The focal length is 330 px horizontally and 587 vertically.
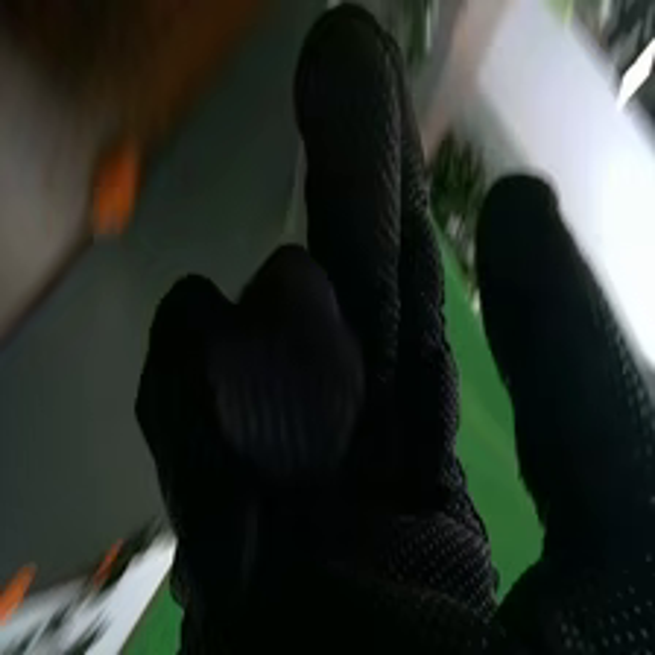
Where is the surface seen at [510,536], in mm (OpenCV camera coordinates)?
(733, 486, 1338)

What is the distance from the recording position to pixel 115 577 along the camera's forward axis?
0.892ft

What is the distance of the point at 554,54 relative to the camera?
2.373 metres

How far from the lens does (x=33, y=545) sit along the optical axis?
159 millimetres

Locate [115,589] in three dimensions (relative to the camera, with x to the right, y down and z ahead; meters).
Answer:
(-0.187, 0.129, 0.284)

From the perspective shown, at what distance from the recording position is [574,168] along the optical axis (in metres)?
2.285

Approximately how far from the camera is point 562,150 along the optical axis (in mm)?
2309

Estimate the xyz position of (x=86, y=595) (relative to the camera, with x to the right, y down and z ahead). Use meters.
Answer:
(-0.177, 0.110, 0.237)

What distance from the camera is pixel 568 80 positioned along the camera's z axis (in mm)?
2341

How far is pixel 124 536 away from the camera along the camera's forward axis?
0.247 m

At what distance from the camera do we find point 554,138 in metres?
2.328

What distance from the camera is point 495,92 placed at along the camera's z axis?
2452 millimetres
